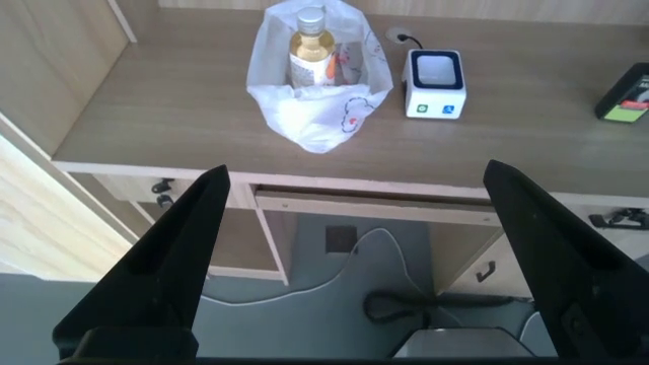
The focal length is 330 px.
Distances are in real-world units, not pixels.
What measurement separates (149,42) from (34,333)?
102.2 cm

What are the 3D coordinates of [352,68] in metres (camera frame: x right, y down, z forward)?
(0.060, -0.241, 0.665)

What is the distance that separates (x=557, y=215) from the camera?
0.309 feet

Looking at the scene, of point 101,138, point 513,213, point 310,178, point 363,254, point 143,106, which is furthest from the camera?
point 363,254

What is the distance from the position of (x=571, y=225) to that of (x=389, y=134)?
1.681 ft

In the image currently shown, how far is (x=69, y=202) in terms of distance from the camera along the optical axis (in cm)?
65.4

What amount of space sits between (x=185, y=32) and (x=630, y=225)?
0.952m

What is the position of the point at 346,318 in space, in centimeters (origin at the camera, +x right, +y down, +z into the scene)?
(7.9, 41.4, 110.1)

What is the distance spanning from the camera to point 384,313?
1106 mm

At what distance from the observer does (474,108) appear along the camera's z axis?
62.2 cm

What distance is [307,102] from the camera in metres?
0.486

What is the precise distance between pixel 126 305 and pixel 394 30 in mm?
808

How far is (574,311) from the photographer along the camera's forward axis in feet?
0.276

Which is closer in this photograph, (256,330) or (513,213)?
(513,213)

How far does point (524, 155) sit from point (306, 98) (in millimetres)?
375

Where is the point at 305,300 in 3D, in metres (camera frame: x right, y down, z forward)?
(-0.054, 0.366, 1.135)

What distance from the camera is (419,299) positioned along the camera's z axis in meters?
1.129

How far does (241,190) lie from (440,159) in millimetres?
350

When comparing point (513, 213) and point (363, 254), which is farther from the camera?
point (363, 254)

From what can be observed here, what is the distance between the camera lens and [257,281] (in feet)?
3.852

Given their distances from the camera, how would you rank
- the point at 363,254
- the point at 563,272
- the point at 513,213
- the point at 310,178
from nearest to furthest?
the point at 563,272 → the point at 513,213 → the point at 310,178 → the point at 363,254

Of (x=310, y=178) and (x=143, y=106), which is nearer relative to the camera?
(x=310, y=178)

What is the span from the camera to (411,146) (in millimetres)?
574
